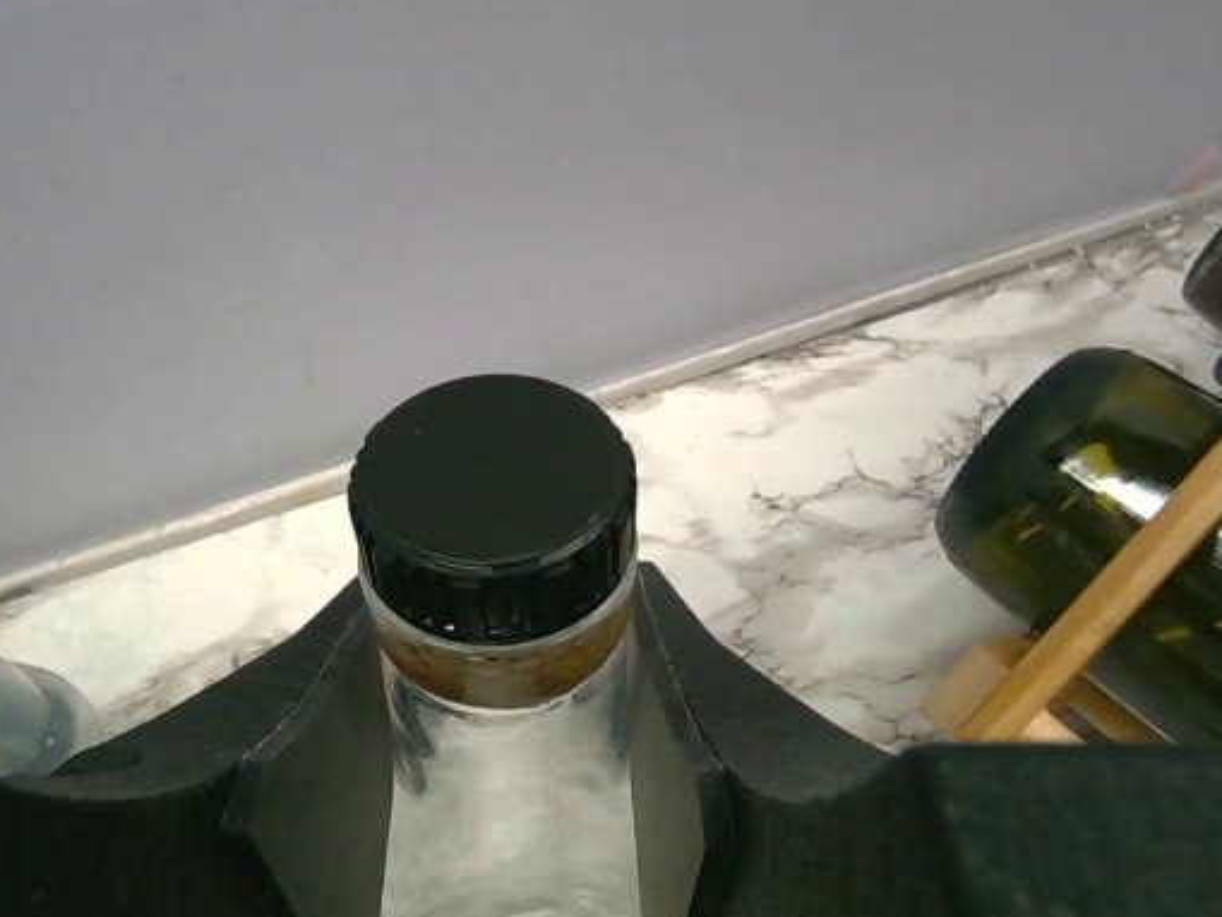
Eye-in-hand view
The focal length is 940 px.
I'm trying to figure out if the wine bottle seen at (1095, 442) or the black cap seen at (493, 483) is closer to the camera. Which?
The black cap is in front.
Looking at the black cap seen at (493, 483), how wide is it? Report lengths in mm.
Looks like 28 mm.
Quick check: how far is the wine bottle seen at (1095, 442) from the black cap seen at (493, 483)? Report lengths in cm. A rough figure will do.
Looks like 18 cm.
